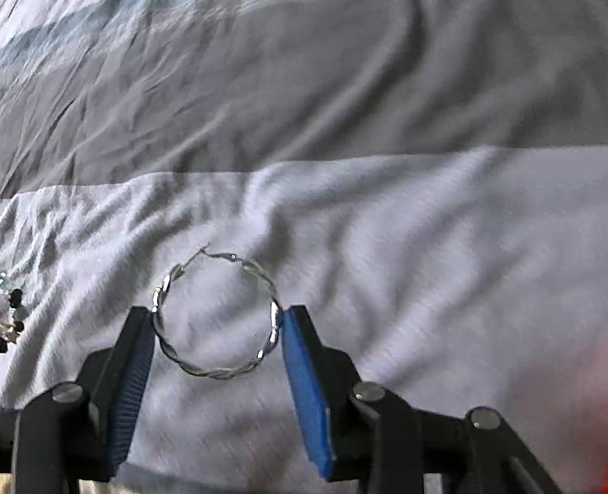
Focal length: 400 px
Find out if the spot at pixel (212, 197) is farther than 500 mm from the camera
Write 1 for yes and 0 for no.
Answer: 0
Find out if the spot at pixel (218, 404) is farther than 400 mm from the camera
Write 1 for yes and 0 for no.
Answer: 0
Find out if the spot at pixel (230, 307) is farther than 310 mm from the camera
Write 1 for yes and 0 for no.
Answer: 0
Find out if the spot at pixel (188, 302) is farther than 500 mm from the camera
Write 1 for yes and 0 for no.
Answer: 0
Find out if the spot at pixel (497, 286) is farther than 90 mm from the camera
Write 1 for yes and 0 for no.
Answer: 1
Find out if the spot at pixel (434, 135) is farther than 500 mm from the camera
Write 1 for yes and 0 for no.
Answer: 0
